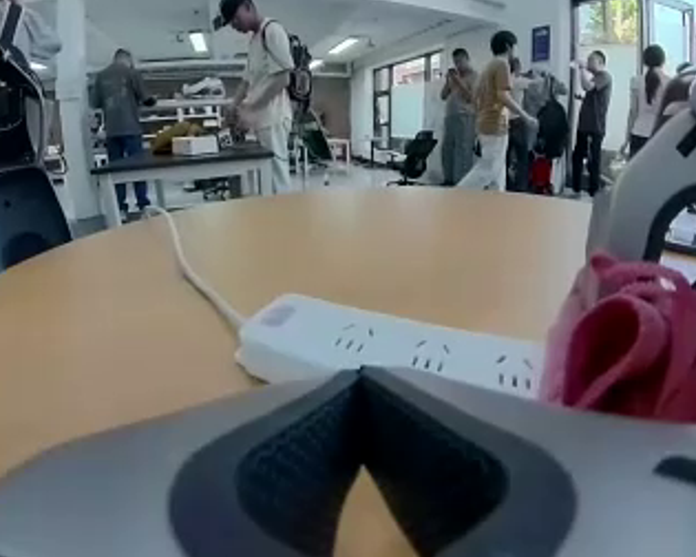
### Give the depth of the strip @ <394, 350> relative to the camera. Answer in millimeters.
176

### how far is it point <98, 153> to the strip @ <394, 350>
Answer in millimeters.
3960

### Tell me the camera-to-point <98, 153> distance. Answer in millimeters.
2855

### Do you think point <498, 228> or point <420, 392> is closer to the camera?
point <420, 392>

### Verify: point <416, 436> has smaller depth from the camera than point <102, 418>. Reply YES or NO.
YES

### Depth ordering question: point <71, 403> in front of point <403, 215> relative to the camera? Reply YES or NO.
YES

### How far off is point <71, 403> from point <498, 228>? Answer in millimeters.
481

